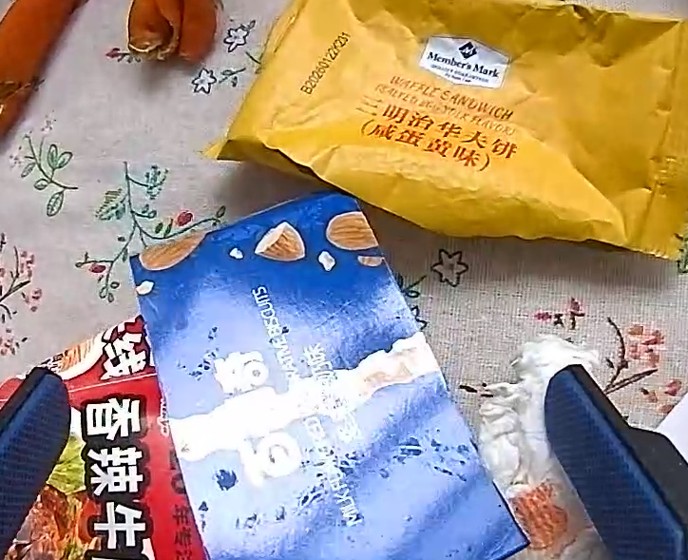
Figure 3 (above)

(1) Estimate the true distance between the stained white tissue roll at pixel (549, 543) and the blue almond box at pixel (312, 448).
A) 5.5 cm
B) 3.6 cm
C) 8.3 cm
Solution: A
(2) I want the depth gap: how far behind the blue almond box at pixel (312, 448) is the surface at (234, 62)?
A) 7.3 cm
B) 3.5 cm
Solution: A
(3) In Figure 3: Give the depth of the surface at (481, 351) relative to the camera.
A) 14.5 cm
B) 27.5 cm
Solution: A
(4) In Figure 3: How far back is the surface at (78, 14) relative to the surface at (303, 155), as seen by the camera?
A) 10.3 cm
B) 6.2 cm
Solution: B
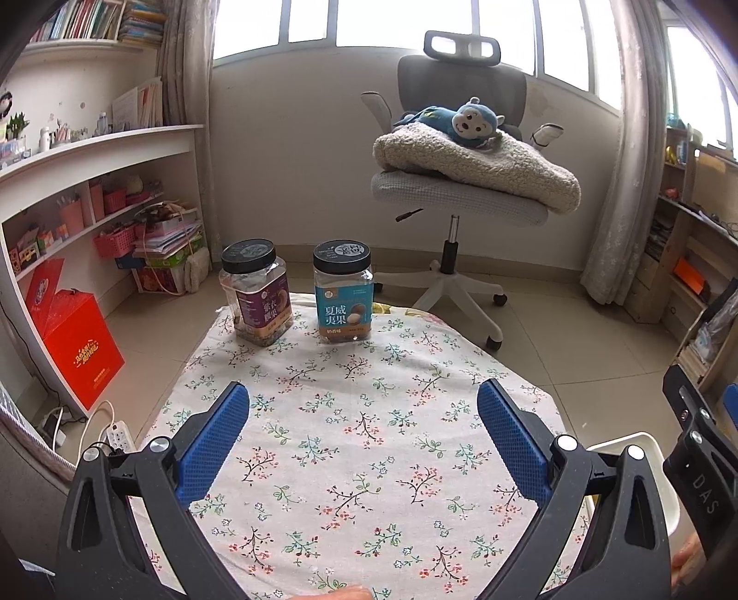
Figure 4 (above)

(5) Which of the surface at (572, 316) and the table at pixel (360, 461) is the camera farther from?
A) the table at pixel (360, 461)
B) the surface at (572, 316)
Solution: B
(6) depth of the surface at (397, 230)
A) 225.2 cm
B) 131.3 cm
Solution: B
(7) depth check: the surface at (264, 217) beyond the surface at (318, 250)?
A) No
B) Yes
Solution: B
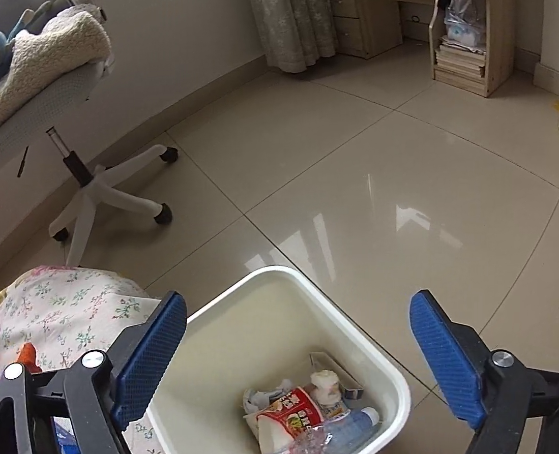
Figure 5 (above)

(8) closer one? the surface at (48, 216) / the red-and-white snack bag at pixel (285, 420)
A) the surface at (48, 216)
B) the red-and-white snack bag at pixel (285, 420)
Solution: B
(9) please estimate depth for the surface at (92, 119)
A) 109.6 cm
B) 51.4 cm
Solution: A
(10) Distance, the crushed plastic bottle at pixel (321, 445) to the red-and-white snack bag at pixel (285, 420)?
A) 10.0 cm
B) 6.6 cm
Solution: B
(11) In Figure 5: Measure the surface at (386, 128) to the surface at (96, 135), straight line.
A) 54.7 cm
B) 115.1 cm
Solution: B
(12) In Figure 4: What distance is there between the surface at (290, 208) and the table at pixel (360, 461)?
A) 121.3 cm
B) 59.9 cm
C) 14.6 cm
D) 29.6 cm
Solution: A
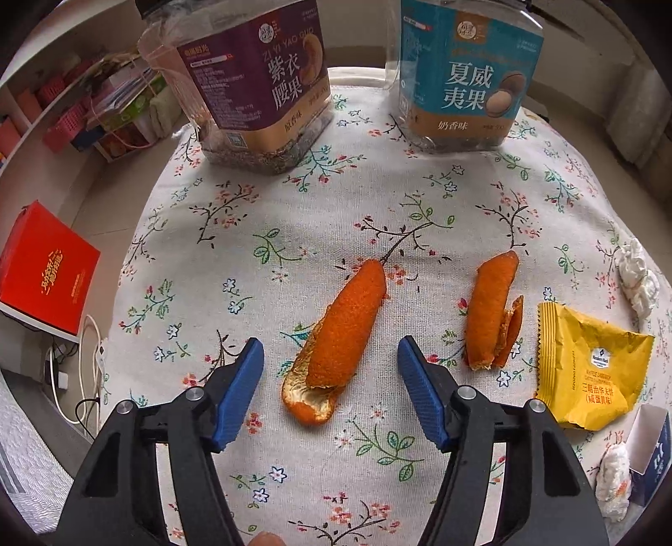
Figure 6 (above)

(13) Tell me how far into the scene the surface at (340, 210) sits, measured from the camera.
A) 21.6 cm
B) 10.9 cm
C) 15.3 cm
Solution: C
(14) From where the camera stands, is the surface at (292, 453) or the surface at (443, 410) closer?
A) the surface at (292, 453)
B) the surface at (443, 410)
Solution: B
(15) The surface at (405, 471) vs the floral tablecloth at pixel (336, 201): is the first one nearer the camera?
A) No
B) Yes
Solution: B
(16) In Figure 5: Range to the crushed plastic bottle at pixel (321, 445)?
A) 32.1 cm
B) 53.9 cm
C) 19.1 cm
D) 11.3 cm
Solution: A
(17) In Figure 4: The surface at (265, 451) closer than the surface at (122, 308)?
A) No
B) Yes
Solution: B
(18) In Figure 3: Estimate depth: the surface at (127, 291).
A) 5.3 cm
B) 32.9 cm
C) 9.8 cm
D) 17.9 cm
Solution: D
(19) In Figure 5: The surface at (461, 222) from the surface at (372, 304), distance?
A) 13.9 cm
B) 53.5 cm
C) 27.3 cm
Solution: C
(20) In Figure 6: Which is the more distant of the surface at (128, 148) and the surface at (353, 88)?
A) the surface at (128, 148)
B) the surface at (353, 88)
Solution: A
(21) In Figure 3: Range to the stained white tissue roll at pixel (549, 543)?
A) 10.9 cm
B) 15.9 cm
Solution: A
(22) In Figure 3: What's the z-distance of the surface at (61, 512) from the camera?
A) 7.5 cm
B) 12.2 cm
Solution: B
